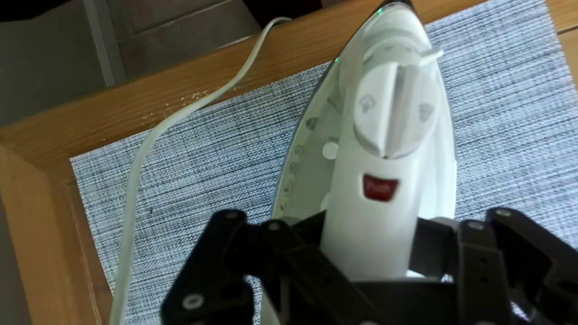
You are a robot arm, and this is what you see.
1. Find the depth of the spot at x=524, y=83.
About 24.7 cm from the camera.
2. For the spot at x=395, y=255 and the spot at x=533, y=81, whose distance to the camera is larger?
The farther one is the spot at x=533, y=81.
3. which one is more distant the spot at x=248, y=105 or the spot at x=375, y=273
The farther one is the spot at x=248, y=105.
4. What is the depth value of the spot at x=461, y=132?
The spot at x=461, y=132 sits about 25.7 cm away.
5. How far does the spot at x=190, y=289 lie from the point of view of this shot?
I'd say 9.1 cm.
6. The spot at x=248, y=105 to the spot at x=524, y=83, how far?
That's roughly 21.8 cm.
